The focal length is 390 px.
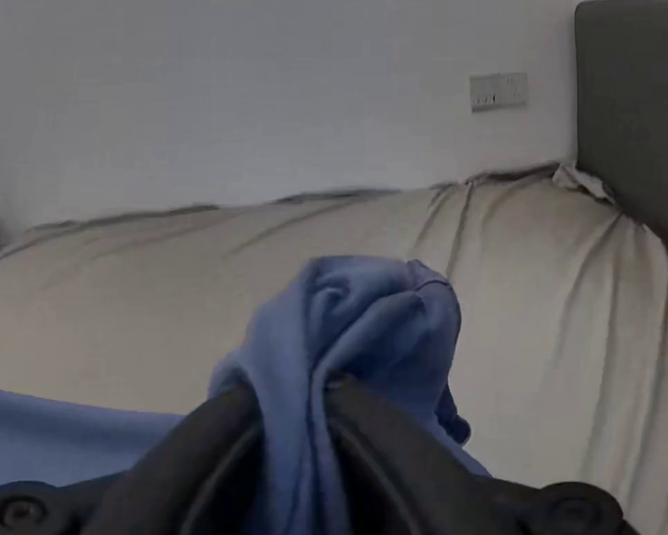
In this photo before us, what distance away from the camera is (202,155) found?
1105 millimetres

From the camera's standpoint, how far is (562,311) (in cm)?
59.5

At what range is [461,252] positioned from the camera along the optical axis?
0.797m

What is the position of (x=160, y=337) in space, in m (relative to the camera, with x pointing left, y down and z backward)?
(0.319, 0.140, -0.685)

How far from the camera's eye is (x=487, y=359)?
551 millimetres

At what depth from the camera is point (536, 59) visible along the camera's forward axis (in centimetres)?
91.2

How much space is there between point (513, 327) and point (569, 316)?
0.101 meters

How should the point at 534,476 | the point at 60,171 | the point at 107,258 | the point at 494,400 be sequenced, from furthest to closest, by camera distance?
1. the point at 60,171
2. the point at 107,258
3. the point at 494,400
4. the point at 534,476

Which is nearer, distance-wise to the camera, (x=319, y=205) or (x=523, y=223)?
(x=523, y=223)

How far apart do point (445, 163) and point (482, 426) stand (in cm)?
82.4

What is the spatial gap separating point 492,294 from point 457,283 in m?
0.072

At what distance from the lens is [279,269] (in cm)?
84.7

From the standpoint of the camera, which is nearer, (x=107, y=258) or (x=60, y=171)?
(x=107, y=258)

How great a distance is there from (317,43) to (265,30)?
0.147 metres

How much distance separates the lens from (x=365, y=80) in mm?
973

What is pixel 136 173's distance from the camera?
1.143m

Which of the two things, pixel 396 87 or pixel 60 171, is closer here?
pixel 396 87

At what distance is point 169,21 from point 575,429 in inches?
49.70

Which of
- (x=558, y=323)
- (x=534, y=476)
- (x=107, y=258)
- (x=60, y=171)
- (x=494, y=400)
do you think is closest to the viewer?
(x=534, y=476)

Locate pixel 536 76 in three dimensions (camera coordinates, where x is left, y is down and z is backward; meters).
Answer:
(-0.598, -0.516, -0.939)

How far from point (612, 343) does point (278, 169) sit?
952 mm

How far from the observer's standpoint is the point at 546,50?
894 millimetres

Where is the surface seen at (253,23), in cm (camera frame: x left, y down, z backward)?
(20.9, -64.6, -89.1)
